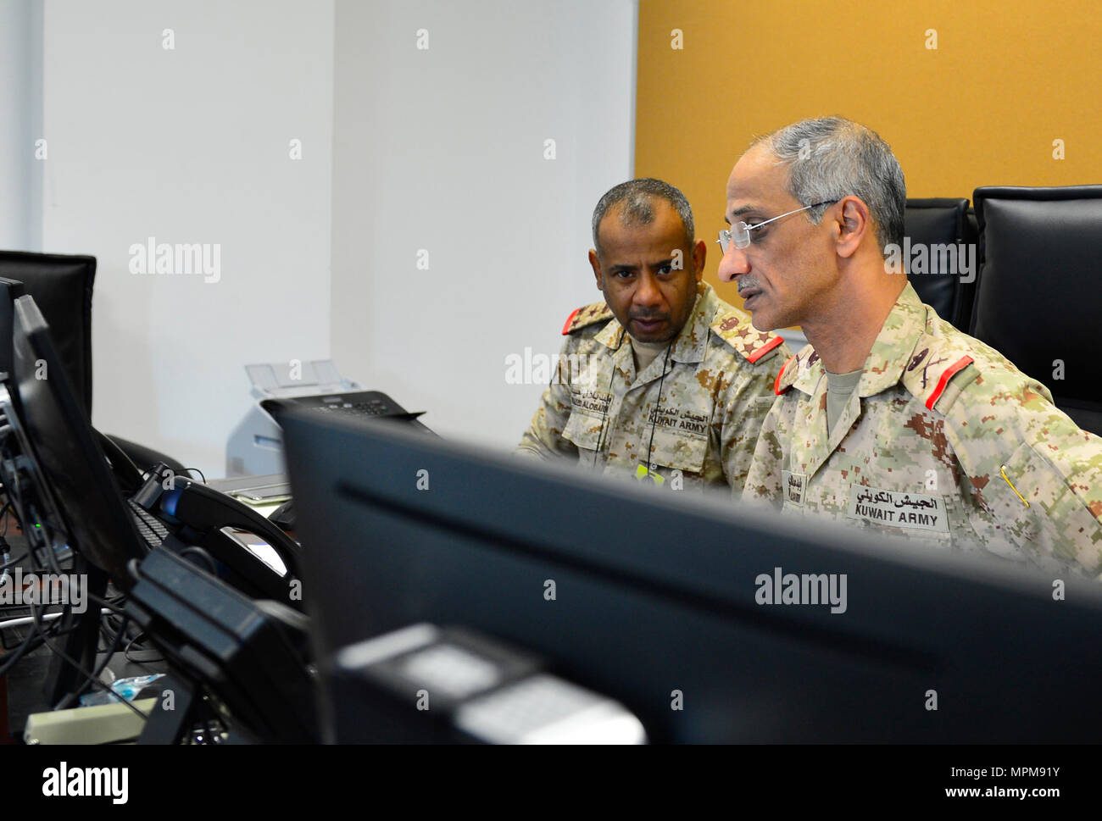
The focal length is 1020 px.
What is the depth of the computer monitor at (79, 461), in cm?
87.9
